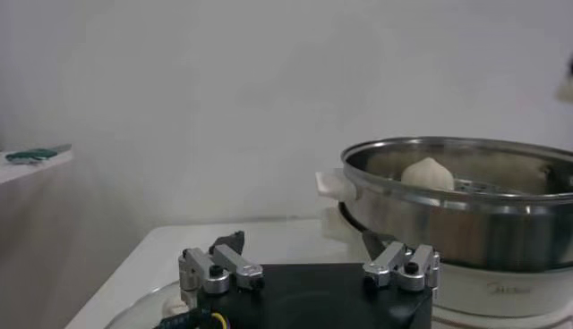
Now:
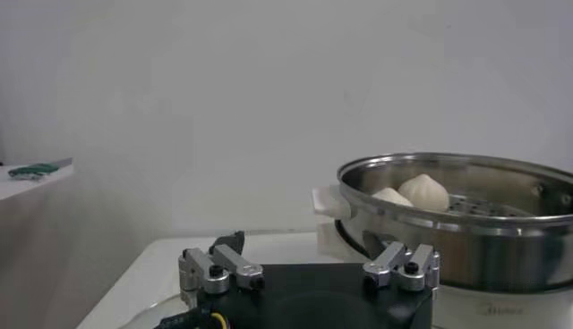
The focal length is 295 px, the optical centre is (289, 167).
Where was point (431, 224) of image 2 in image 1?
[438, 203]
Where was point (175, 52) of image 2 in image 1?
[175, 35]
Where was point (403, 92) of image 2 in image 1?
[407, 77]
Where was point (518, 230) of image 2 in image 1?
[527, 207]
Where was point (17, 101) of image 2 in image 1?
[14, 86]
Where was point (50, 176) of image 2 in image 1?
[49, 161]
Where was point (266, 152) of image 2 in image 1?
[267, 138]
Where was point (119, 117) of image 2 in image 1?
[118, 102]
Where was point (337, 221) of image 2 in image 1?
[342, 203]
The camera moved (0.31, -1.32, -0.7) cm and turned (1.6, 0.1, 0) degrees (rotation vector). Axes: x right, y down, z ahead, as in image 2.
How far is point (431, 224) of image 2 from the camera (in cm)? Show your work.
In image 1: (438, 203)
Lens distortion: small
With the camera's turn undone = (438, 203) rotated by (-1.6, -0.1, 0) degrees = (438, 211)
Shift in y = 211 - 224 = -13 px
Pixels from centre = 211 - 167 = 44 px
Depth = (focal length * move down - pixels from centre * move ahead) / shift = (295 * (-1.32) - 44 * (-0.7)) / (-13) = (-389.4 - (-30.8)) / (-13) = -358.6 / (-13) = 27.6 cm
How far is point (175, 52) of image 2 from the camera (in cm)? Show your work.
In image 1: (175, 35)
Lens distortion: small
With the camera's turn undone = (175, 35) rotated by (-1.6, -0.1, 0) degrees = (176, 45)
Shift in y = 45 - 52 = -7 px, too small to triangulate
Depth ≈ 62.0 cm
